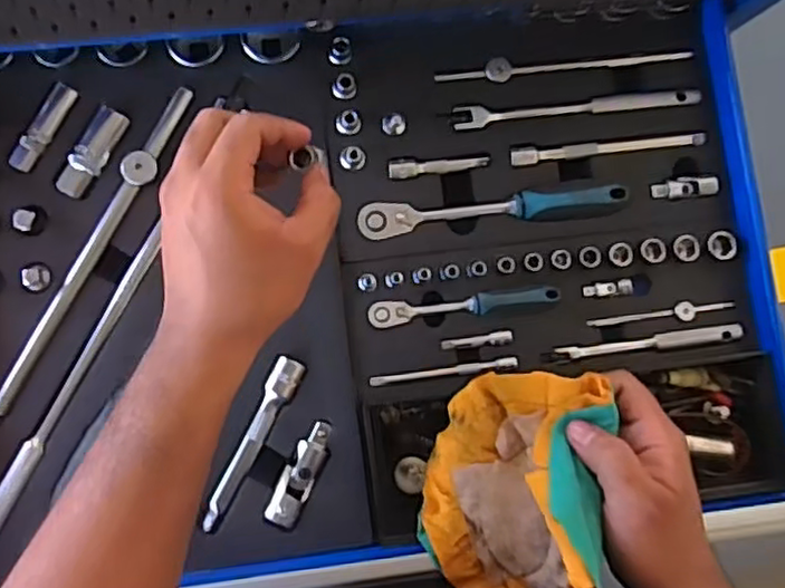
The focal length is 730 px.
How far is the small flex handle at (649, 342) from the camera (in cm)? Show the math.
Edge pixels: (555, 358), (744, 331)
Actual span ≈ 13.2 cm
Apparent span = √((744 - 555)² + (358 - 331)²) = 191 px
Depth = focal length · actual span / apparent span = 730 · 13.2 / 191 = 50.5 cm
